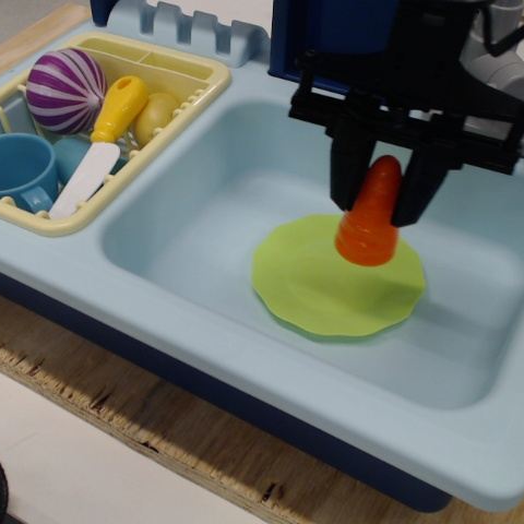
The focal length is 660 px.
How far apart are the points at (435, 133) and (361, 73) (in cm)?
4.1
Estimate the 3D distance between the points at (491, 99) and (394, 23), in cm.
5.4
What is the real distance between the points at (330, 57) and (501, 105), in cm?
7.4
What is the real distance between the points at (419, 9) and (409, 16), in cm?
0.4
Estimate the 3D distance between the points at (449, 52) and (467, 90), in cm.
3.0
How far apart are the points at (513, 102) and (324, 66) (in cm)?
7.9
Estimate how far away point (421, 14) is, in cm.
24.7
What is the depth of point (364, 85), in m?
0.275
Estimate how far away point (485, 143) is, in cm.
28.1
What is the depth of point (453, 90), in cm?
27.6
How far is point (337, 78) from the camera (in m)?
0.279
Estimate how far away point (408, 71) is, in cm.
26.3
